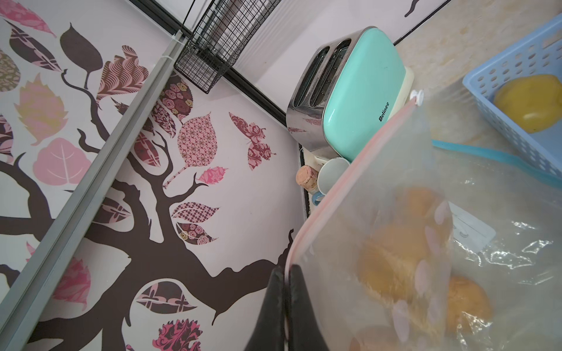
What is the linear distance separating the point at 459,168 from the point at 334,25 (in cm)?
46.5

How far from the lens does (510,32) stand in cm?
36.3

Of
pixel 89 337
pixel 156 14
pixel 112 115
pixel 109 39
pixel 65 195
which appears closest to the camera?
pixel 89 337

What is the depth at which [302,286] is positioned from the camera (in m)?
0.08

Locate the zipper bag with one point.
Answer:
(395, 170)

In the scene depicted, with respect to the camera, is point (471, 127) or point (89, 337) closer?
point (89, 337)

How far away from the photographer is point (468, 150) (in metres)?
0.33

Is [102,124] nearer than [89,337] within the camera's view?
No

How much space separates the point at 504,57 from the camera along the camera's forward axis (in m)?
0.29

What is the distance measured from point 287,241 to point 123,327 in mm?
344

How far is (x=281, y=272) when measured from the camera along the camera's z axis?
88 millimetres

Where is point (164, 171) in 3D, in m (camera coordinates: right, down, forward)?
(-0.218, 0.006, 0.360)

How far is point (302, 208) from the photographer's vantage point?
62.4 centimetres

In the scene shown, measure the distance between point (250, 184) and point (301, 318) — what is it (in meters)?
0.45

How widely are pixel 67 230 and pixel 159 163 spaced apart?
157 mm

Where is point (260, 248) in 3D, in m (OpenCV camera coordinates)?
(-0.053, 0.171, 0.446)

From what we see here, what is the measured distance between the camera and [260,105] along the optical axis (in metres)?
0.69

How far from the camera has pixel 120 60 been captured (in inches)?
15.14
